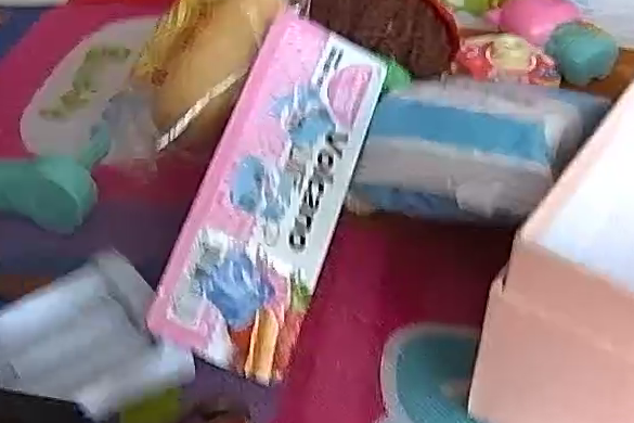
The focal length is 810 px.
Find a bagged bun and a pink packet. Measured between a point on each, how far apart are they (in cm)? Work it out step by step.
Bagged bun: at (206, 65), depth ≈ 26.2 cm
Pink packet: at (276, 206), depth ≈ 25.0 cm
Offset in the image plane ≈ 5.6 cm
Depth offset = 26.2 - 25.0 = 1.2 cm
Straight-line distance = sqrt(offset in the image plane^2 + depth offset^2) = sqrt(5.6^2 + 1.2^2) = 5.7 cm
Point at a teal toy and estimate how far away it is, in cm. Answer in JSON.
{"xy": [16, 195], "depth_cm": 29.3}
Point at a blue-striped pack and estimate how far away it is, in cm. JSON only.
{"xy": [466, 152], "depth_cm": 23.2}
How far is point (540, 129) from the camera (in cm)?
22.7
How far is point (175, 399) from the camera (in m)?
0.240
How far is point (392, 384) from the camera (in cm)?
24.2
